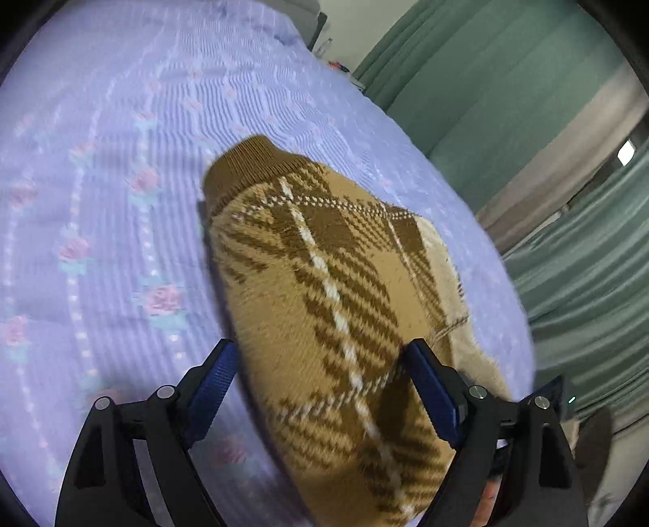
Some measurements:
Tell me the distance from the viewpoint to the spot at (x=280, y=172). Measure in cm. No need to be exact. It's roughly 12 centimeters from the lens.
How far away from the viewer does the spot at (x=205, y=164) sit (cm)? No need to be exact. The depth is 17 centimeters.
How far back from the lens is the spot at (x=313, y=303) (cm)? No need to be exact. The spot at (x=313, y=303) sits about 10 centimeters away.
